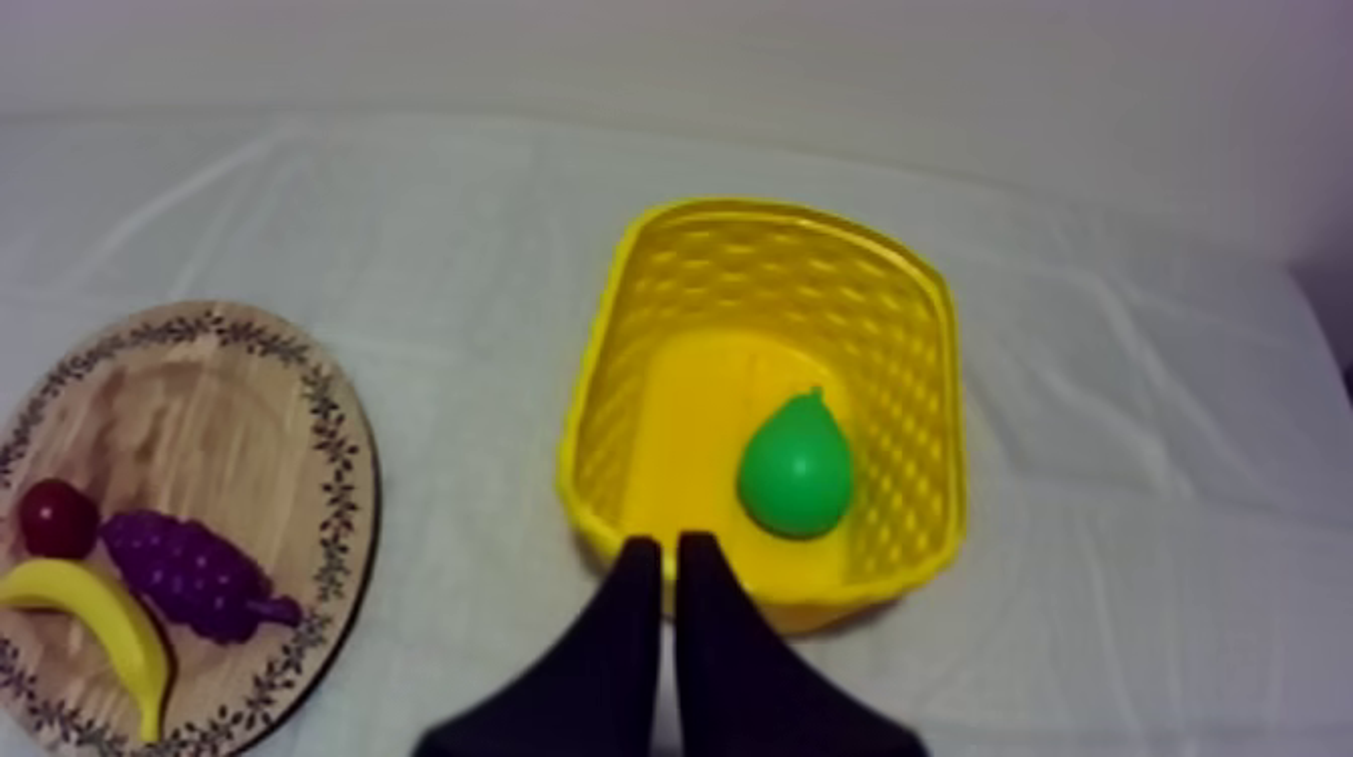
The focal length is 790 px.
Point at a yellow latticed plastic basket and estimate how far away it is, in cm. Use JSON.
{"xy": [911, 363], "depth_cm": 41.8}
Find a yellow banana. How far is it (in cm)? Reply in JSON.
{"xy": [89, 615], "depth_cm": 30.7}
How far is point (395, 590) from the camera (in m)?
0.38
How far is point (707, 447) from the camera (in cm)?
44.4
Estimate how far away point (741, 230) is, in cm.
42.2
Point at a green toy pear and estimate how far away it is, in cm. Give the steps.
Position in the image: (796, 468)
Edge pixels: (767, 420), (826, 533)
Size in the image = sqrt((826 - 767)**2 + (533 - 420)**2) = 127 px
True size ~ 6.7 cm
Distance = focal length * true size / size in the image = 790 * 6.7 / 127 = 41.7 cm
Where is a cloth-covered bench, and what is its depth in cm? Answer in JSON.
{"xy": [443, 224], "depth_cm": 51.1}
